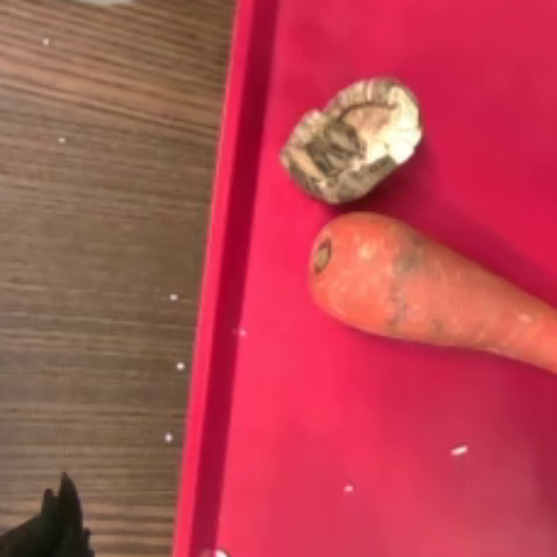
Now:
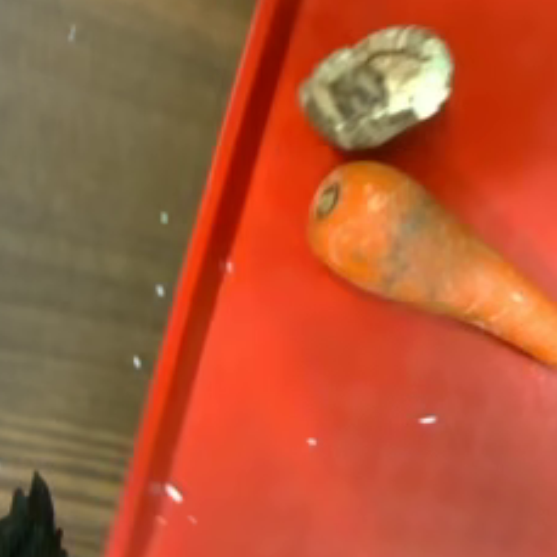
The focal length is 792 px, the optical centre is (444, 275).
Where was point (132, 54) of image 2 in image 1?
[120, 147]
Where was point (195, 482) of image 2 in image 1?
[241, 543]
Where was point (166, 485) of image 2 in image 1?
[214, 550]
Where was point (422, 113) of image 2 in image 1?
[398, 157]
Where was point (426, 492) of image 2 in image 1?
[469, 521]
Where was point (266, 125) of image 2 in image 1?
[256, 191]
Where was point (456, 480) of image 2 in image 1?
[497, 505]
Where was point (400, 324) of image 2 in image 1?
[416, 361]
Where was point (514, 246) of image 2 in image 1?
[517, 268]
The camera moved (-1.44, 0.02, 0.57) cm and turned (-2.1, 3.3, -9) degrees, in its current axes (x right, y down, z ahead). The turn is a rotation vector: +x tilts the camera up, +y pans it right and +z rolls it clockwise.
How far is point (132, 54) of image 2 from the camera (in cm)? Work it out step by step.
Match in image 1: (120, 147)
Lens distortion: small
Without the rotation = (120, 147) rotated by (2.1, -3.3, 9) degrees = (90, 59)
Shift in x = 90 − 132 = -42 px
Pixels from centre = 90 − 444 = -354 px
Depth = (focal length × move right − pixels from centre × move ahead) / shift = (792 × (-1.44) − (-354) × 0.57) / (-42) = (-1140.48 − (-201.78)) / (-42) = -938.7 / (-42) = 22.4 cm
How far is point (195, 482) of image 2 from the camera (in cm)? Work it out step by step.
Match in image 1: (241, 543)
Lens distortion: small
Without the rotation = (241, 543) rotated by (2.1, -3.3, 9) degrees = (157, 477)
Shift in x = 157 − 195 = -38 px
Pixels from centre = 157 − 444 = -287 px
Depth = (focal length × move right − pixels from centre × move ahead) / shift = (792 × (-1.44) − (-287) × 0.57) / (-38) = (-1140.48 − (-163.59)) / (-38) = -976.89 / (-38) = 25.7 cm
